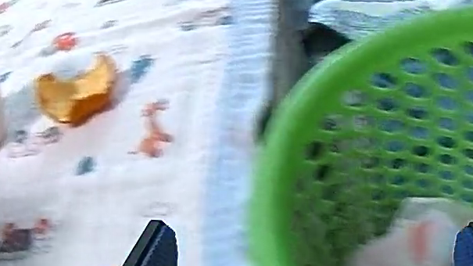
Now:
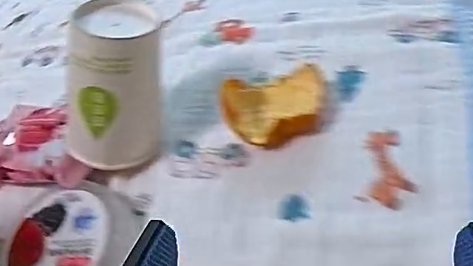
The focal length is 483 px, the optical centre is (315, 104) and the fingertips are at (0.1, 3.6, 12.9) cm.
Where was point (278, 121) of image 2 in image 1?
[75, 102]
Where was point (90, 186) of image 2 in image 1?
out of view
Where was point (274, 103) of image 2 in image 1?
[81, 91]
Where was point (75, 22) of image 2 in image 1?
out of view
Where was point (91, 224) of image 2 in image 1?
out of view
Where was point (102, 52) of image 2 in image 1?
out of view
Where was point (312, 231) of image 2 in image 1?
[95, 181]
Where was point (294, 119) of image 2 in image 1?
[88, 99]
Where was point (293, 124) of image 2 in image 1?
[89, 104]
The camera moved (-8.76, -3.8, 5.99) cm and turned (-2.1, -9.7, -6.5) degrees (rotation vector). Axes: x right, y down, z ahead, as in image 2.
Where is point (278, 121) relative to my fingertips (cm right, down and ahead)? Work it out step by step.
In image 1: (75, 102)
Lens distortion: too large to triangulate
Depth by eye ≈ 26.5 cm
Right of the camera = (x - centre x) × depth / focal length = (278 - 315) × 26.5 / 483 = -2.0 cm
Down from the camera = (y - centre y) × depth / focal length = (121 - 104) × 26.5 / 483 = 0.9 cm
Offset = (right, down, depth) - fingertips = (-2.0, 0.9, 26.5) - (0.1, 3.6, 12.9) = (-2.1, -2.7, 13.6) cm
Would the fingertips close on that exact spot? no
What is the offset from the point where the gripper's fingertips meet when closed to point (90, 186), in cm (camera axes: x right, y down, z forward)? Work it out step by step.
In image 1: out of view, so can't triangulate
Depth by eye ≈ 25.8 cm
Right of the camera ≈ -13.2 cm
Down from the camera ≈ 4.8 cm
Offset = (right, down, depth) - fingertips = (-13.2, 4.8, 25.8) - (0.1, 3.6, 12.9) = (-13.3, 1.2, 12.9) cm
Would the fingertips close on that exact spot? no
